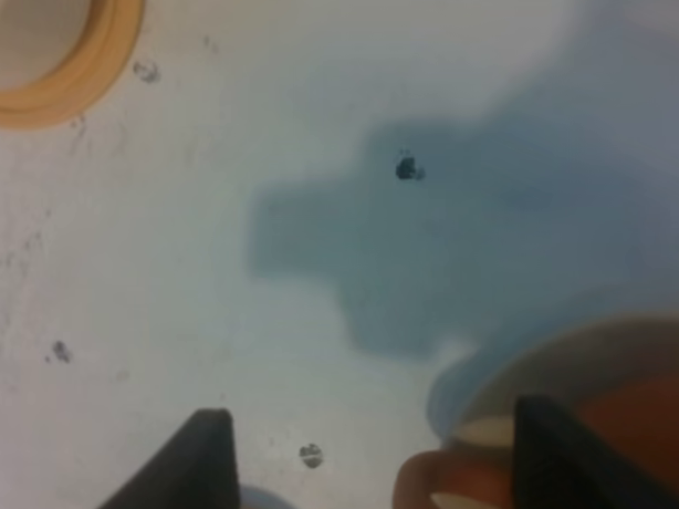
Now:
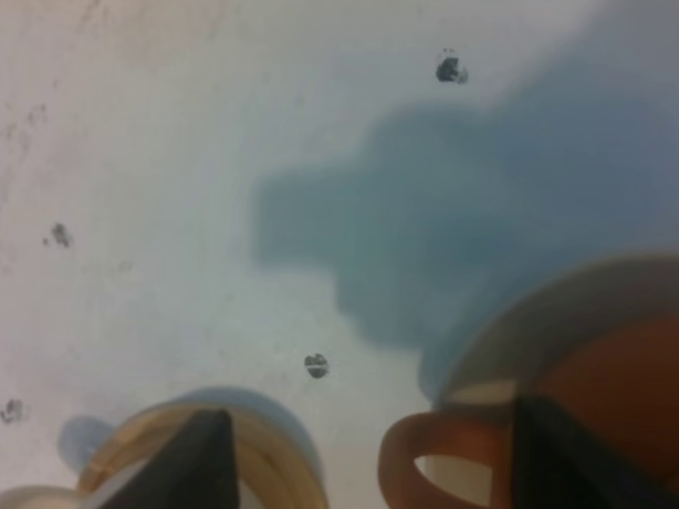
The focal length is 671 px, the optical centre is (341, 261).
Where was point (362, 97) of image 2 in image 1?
[330, 200]
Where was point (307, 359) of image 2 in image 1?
[302, 449]
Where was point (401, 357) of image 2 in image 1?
[391, 440]
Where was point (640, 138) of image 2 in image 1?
[589, 216]
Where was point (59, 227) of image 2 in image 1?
[58, 344]
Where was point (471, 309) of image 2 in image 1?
[452, 387]
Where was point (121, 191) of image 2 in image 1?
[114, 306]
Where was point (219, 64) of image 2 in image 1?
[197, 182]
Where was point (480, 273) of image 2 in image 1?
[457, 353]
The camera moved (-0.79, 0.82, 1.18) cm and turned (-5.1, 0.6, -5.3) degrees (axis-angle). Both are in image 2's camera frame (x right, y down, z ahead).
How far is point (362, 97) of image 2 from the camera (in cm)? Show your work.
In image 1: (330, 200)
Lens distortion: small
Corrected for the turn = (330, 200) rotated by (5.1, -0.6, 5.3) degrees = (331, 138)
Disparity in y = 138 - 97 = 41 px
Pixels from centre = 138 - 261 = -123 px
Depth = (focal length · move down - pixels from centre · move ahead) / disparity = (671 · 0.82 - (-123) · 1.18) / 41 = (550.22 - (-145.14)) / 41 = 695.36 / 41 = 17.0 cm
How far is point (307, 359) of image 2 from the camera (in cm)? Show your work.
In image 1: (302, 449)
Lens distortion: small
Corrected for the turn = (302, 449) rotated by (5.1, -0.6, 5.3) degrees = (282, 382)
Disparity in x = 282 - 307 = -25 px
Pixels from centre = 282 - 341 = -59 px
Depth = (focal length · move right - pixels from centre · move ahead) / disparity = (671 · (-0.79) - (-59) · 1.18) / (-25) = (-530.09 - (-69.62)) / (-25) = -460.47 / (-25) = 18.4 cm
